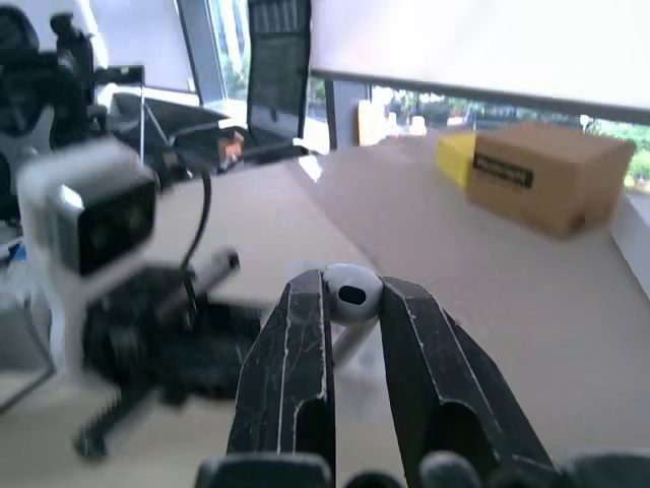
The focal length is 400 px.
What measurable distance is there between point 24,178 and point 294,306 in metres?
0.118

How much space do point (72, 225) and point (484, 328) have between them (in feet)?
0.986

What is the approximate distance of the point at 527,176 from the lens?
17.12 inches

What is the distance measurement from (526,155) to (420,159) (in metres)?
0.243

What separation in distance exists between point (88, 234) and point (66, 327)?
0.046 meters

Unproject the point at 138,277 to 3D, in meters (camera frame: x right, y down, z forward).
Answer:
(-0.087, 0.014, 0.179)

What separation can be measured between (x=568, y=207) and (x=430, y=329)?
410 mm

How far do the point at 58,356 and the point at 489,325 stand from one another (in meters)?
0.300

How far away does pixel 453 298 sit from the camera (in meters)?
0.365

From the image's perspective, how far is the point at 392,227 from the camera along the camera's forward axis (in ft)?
1.589

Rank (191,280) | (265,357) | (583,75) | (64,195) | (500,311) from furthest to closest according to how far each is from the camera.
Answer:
(583,75), (500,311), (191,280), (64,195), (265,357)

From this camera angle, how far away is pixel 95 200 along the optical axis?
139 mm

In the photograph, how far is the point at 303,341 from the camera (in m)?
0.068

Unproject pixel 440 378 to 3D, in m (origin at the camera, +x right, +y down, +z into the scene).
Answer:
(0.017, 0.021, 0.062)

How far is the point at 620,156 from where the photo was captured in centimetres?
41.8

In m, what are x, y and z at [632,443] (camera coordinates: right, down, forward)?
(0.183, 0.120, 0.240)

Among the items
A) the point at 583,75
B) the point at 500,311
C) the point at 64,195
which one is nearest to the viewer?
the point at 64,195

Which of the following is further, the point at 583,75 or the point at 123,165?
the point at 583,75

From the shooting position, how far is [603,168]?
41.0 cm

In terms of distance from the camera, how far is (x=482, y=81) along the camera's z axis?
864 millimetres

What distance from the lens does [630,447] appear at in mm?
239

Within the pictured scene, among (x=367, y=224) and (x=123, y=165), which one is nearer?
(x=123, y=165)

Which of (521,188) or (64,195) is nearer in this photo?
(64,195)
